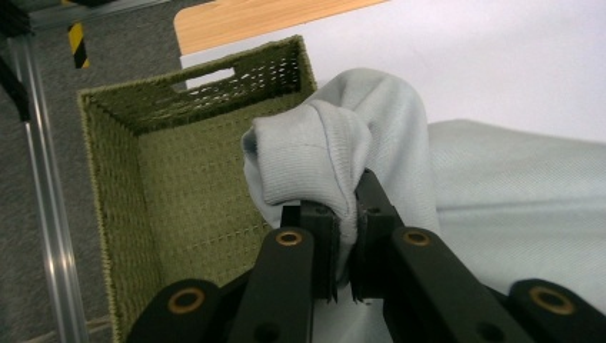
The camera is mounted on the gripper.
I'm trying to tell which is farther from the camera, the surface at <16, 165> or the surface at <526, 73>. The surface at <16, 165>.
What's the distance to the surface at <299, 170> from the camera position, in mm? No need to be exact. 91 mm.
Tell me if the surface at <69, 56> is farther away than the surface at <556, 103>. Yes.
The surface at <195, 289> vs the surface at <528, 102>: is the first one nearer the camera? Yes.
Roughly how far is the surface at <16, 165> from the surface at <528, 102> in the actual scene, in mm? No need to be exact. 1569 mm.
